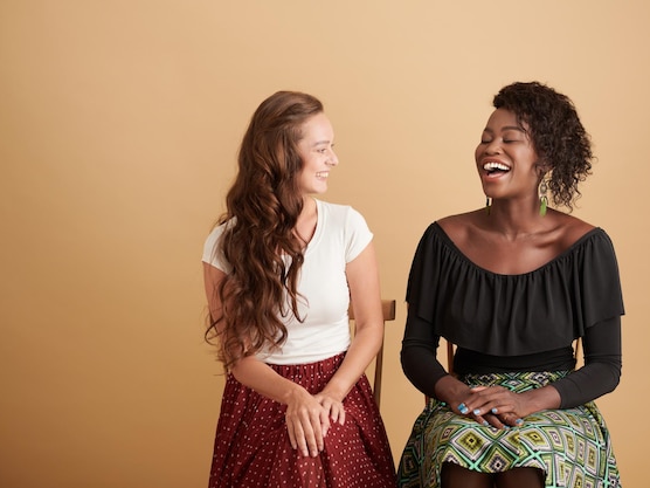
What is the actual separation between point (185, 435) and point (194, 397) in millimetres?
148

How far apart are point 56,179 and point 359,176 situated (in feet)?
3.45

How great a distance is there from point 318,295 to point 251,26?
1.20 meters

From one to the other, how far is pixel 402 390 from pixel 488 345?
3.36 feet

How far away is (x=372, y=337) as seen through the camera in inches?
93.2

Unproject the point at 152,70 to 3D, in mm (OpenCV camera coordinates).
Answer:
(-586, -588, 3182)

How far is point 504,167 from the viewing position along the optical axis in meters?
2.31

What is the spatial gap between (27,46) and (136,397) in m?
1.29

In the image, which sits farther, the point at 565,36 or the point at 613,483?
the point at 565,36

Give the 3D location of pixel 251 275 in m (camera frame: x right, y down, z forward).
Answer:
(-0.18, 0.08, 2.28)

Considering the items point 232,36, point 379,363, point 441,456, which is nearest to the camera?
point 441,456

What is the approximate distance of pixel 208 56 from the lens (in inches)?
124

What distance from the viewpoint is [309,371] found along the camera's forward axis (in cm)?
231

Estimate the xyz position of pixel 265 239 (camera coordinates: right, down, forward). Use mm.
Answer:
(-144, -11, 2276)

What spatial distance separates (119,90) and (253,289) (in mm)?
1238

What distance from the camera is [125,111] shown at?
3.21 m

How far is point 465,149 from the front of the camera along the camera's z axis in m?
3.14

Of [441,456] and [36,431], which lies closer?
[441,456]

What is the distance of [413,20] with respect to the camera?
3.08 m

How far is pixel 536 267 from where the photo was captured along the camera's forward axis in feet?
7.74

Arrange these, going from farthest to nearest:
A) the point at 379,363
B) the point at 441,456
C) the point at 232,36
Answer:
the point at 232,36
the point at 379,363
the point at 441,456

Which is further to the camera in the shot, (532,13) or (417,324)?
(532,13)

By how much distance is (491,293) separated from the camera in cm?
238
